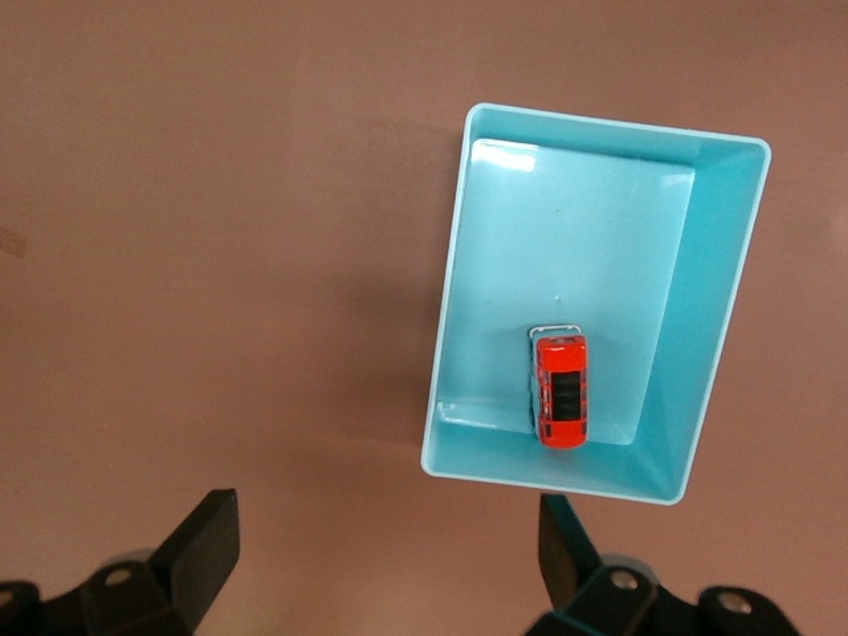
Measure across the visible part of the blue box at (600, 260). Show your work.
Physical size ~ 31.2 cm
Endpoints: (571, 490), (619, 122)
Size in the image = sqrt((619 - 571)**2 + (490 - 122)**2) = 371 px
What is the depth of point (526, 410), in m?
0.55
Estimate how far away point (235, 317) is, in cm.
53.8
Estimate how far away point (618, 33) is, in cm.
47.0
